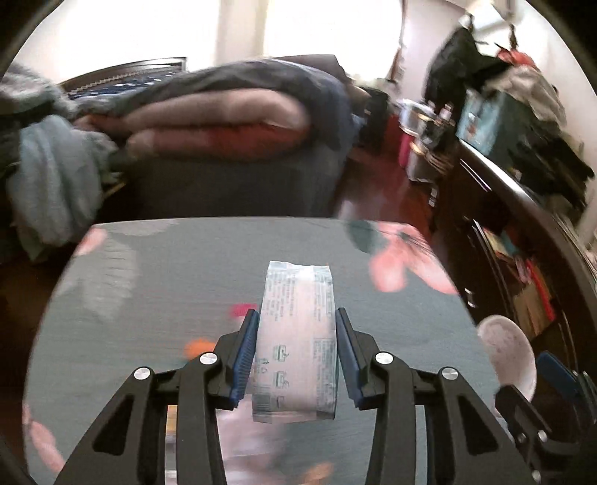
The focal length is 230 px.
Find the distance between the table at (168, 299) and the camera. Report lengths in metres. 0.220m
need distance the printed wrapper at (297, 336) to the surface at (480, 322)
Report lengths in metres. 0.807m
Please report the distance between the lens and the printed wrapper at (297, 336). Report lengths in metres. 0.115m
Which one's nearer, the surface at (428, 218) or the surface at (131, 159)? the surface at (131, 159)
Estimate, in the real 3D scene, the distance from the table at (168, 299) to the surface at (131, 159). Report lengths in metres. 0.616m
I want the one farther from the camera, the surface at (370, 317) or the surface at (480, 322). the surface at (480, 322)
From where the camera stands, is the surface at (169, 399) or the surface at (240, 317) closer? the surface at (169, 399)
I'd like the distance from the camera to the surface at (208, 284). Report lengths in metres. 0.240m
